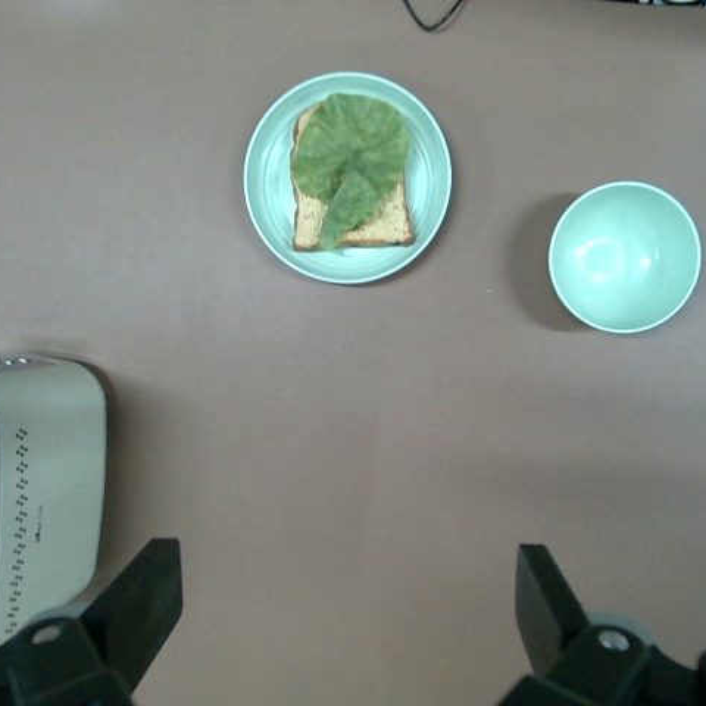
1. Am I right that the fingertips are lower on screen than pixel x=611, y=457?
Yes.
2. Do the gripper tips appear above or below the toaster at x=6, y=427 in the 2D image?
Below.
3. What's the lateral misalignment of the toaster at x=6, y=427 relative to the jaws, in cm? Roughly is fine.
Left by 28 centimetres.
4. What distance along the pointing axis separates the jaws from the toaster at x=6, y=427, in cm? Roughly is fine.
26 centimetres.
